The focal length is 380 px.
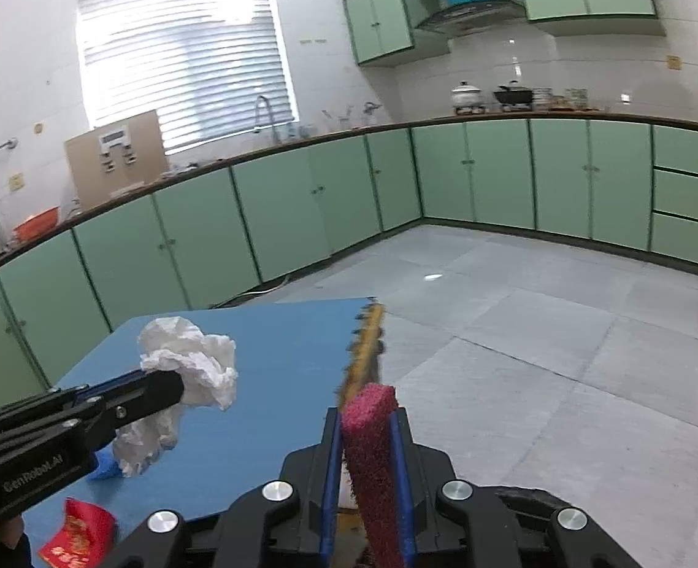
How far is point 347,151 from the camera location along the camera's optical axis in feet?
7.366

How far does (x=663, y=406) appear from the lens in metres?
0.751

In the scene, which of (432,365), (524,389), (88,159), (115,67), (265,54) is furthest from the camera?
(265,54)

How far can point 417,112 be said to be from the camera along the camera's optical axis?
3.038 metres

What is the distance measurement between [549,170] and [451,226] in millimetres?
892

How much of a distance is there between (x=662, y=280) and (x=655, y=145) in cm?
67.1

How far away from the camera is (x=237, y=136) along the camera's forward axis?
2318 mm

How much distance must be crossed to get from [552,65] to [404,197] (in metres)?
1.462

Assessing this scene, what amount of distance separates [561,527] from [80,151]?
85.08 inches

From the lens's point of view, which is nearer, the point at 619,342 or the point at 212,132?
the point at 619,342

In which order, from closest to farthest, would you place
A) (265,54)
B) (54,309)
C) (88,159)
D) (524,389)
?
(524,389), (54,309), (88,159), (265,54)

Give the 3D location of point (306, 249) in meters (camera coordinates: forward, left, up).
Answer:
(2.192, 0.245, 0.202)

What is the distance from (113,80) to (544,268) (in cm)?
268.8

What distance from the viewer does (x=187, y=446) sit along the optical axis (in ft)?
1.092

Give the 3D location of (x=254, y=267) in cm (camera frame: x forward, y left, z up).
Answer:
(202.7, 51.8, 9.6)

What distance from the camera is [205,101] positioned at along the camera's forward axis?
213.7 centimetres

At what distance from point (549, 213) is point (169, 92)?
2.427m

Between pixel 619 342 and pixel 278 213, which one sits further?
pixel 278 213

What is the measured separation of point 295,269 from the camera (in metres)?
2.172

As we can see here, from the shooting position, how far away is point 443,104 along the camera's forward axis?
280.2 centimetres

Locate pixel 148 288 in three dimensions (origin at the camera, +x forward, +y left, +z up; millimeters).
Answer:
(1681, 989, -1)

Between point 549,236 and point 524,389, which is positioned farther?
point 549,236

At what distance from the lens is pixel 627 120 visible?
136.6cm
